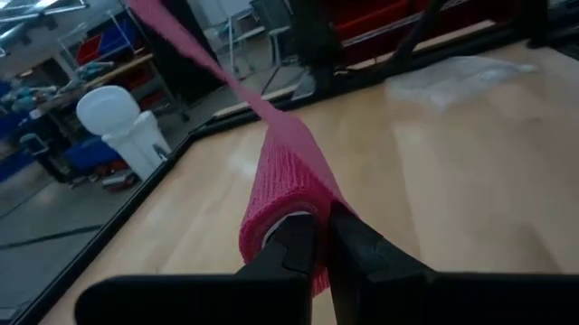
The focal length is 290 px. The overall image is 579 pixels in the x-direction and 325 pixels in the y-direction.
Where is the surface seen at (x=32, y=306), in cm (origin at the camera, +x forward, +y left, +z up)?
(39.0, 34.8, -19.0)

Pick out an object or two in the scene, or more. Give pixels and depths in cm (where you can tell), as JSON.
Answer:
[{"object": "band", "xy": [213, 67]}, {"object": "thick wad", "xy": [281, 203], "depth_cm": 8.9}]

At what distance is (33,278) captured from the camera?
2173 mm

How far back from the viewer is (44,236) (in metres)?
2.724

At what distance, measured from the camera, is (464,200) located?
28.0 cm

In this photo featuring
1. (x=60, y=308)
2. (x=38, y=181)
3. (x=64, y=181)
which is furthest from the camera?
(x=38, y=181)

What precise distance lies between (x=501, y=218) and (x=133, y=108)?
267.8 cm

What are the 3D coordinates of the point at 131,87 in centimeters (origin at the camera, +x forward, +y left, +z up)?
(379.9, 208.6, 102.0)

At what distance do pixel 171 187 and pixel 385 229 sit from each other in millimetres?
437

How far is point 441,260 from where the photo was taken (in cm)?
24.2

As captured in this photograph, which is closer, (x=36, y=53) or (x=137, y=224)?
(x=137, y=224)

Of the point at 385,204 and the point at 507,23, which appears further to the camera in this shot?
the point at 507,23

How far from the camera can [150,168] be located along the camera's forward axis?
8.973 ft

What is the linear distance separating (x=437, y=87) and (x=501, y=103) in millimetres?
115

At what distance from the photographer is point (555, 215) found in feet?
0.768

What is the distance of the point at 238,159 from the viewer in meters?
0.562

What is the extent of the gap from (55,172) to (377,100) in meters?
4.206

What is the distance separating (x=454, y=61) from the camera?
524 mm
